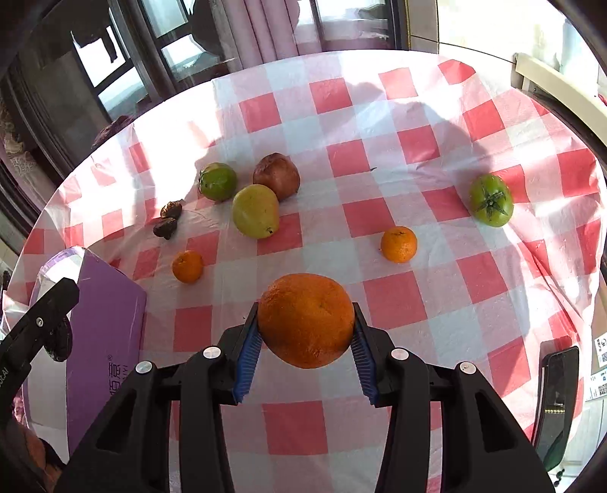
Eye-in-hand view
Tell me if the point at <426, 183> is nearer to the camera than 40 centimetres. yes
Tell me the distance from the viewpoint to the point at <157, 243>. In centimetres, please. 31.8 centimetres
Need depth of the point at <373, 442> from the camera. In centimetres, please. 14.1 centimetres
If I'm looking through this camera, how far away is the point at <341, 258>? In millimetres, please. 245 millimetres
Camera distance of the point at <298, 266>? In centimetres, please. 25.0 centimetres
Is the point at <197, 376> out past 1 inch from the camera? yes
